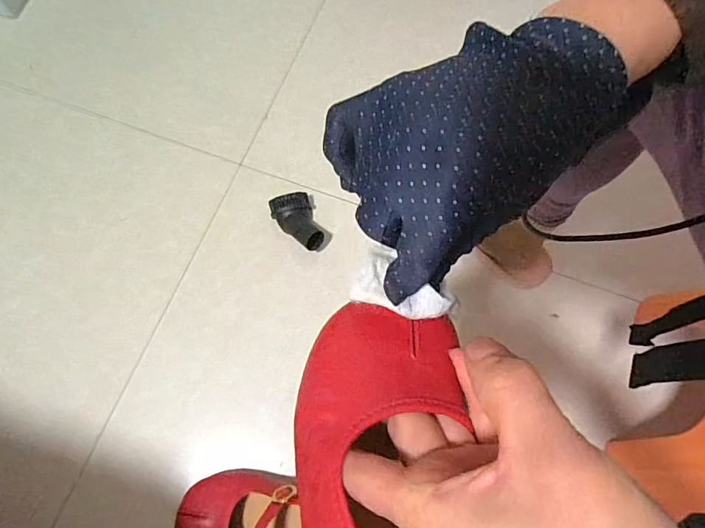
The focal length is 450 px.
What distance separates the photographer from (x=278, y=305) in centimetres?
70.6

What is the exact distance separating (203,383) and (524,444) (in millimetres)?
606

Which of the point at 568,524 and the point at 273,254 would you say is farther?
the point at 273,254

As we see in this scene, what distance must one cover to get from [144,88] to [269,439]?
66.8 centimetres

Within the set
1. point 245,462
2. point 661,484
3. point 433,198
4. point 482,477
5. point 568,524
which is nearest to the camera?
point 568,524

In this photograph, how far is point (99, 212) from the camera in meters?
0.751

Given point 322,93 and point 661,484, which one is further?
point 322,93

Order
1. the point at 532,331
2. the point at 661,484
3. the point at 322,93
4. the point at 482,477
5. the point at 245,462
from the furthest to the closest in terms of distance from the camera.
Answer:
the point at 322,93, the point at 532,331, the point at 245,462, the point at 661,484, the point at 482,477

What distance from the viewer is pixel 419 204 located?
0.188 metres

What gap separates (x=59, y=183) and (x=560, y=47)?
81.7cm

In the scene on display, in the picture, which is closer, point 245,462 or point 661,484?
point 661,484

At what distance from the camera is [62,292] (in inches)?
27.39

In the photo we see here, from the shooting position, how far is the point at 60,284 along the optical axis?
2.289 feet

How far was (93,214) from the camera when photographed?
74.8cm

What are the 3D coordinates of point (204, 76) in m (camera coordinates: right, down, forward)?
(-0.276, -0.351, 0.837)

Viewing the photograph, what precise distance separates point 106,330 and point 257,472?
1.042 ft

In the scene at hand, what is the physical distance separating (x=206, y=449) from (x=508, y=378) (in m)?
0.596

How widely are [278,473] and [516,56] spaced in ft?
1.980

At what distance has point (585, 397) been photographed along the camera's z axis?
2.191 ft

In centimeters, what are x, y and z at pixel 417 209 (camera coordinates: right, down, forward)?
(2.7, -2.3, 19.0)

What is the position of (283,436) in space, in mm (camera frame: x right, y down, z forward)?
(-98, 245, 636)

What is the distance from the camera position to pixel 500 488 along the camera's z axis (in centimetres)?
14.8

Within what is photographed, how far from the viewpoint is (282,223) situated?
725mm
